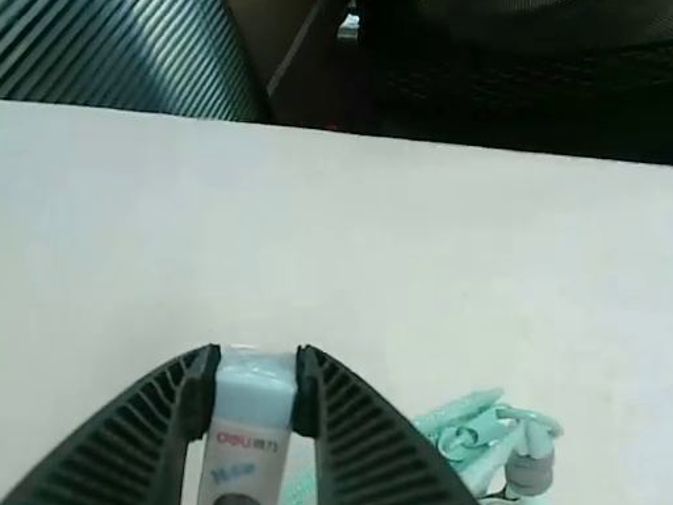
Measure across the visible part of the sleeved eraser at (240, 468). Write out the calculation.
True size ≈ 1.8 cm
Endpoints: (203, 462), (282, 475)
Apparent size = √((282 - 203)² + (475 - 462)²) = 80 px
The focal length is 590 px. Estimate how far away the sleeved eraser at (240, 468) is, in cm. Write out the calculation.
Distance = focal length × true size / apparent size = 590 × 1.8 / 80 = 13.3 cm
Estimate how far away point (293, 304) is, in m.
0.420
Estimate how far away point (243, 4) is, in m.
1.142
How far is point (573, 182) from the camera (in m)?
0.424
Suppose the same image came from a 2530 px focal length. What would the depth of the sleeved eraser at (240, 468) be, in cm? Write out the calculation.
Distance = focal length × true size / apparent size = 2530 × 1.8 / 80 = 56.9 cm
